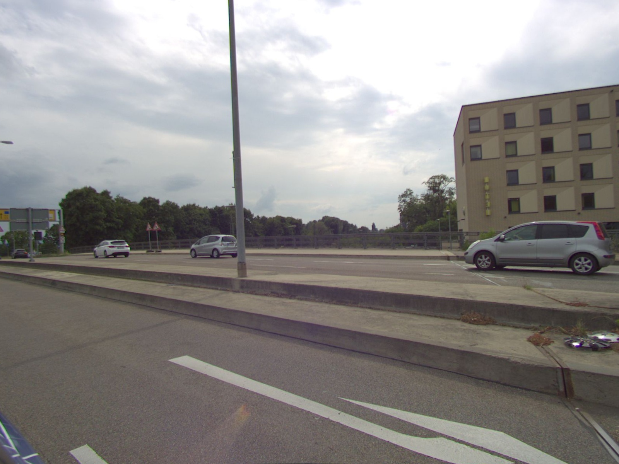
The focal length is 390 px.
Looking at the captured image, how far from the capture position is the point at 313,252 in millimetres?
26426

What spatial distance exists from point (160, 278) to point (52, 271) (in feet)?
33.3

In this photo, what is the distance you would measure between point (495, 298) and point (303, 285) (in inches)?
136

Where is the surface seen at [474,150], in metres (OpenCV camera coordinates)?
(18.28, -8.82, 43.08)

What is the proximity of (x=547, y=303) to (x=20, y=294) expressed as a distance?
46.6 feet

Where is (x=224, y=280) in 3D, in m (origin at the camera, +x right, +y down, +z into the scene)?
(-2.02, 1.11, 9.18)

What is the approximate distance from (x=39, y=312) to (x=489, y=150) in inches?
1570

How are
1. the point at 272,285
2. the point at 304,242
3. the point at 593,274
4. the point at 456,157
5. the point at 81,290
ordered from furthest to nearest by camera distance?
the point at 456,157, the point at 304,242, the point at 81,290, the point at 593,274, the point at 272,285

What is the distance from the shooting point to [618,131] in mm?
36024

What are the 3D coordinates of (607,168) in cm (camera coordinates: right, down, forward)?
(2753, -576, 3605)

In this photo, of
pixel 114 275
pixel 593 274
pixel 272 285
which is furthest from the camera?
pixel 114 275

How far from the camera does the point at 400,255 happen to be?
20.0 m

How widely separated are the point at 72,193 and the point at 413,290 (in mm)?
77127

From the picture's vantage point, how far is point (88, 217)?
70966 millimetres

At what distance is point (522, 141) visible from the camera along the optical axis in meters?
38.1

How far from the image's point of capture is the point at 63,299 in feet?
35.0

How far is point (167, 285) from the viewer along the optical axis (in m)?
10.6

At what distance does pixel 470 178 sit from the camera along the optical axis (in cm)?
3937

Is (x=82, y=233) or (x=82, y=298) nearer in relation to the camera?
(x=82, y=298)

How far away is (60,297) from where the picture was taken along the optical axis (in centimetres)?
1114

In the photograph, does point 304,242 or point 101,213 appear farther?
point 101,213

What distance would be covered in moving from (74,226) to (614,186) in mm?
76048

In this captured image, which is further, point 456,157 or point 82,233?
point 82,233
